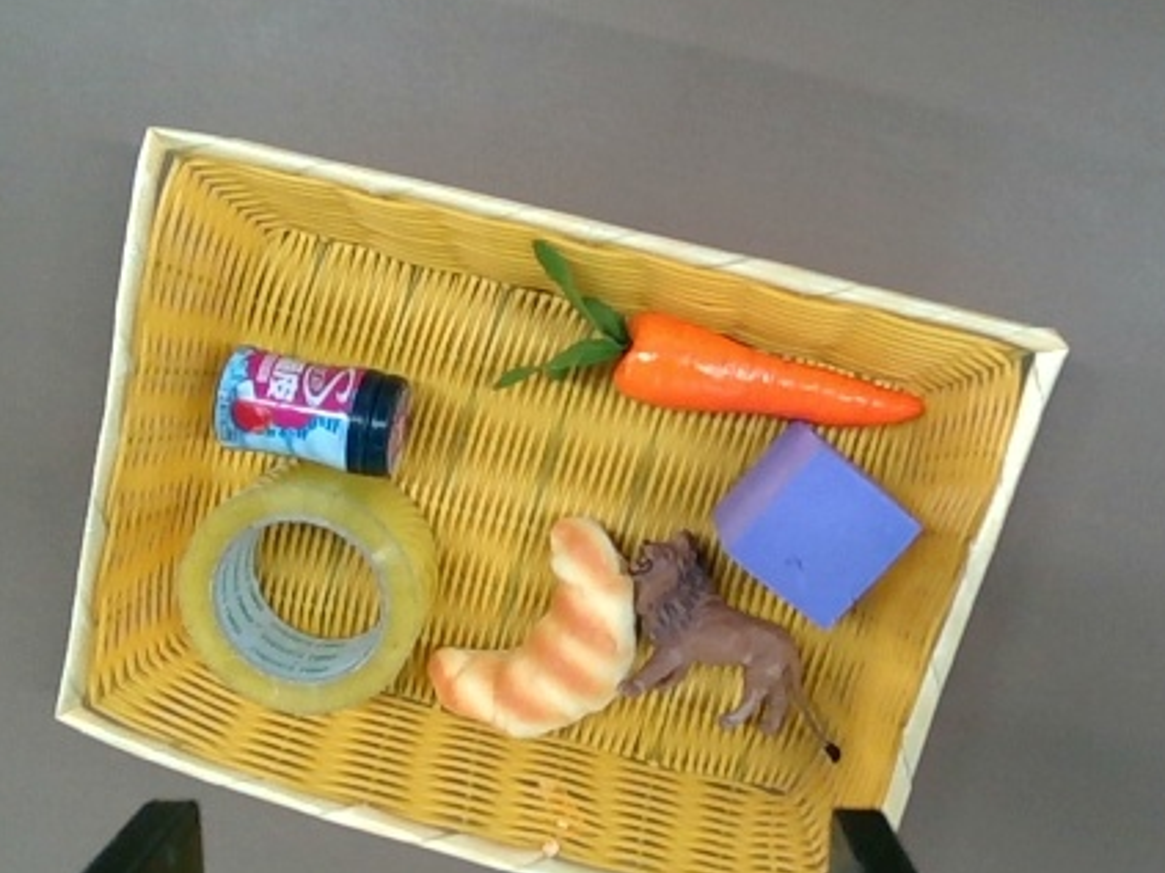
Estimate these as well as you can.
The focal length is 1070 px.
1. Which horizontal direction does the croissant toy take toward the yellow basket near x=279, y=249 in this image, right or left?
(1) right
(2) left
(2)
2. Compared to the tape, is the carrot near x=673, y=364 down or up on screen?
(1) down
(2) up
(2)
3. Does the width of the yellow basket near x=279, y=249 exceed 0.7 m?
(1) Yes
(2) No
(2)
4. The yellow basket near x=279, y=249 stays put; if you carried the carrot there, would you move it right or left across the image?
(1) left
(2) right
(1)
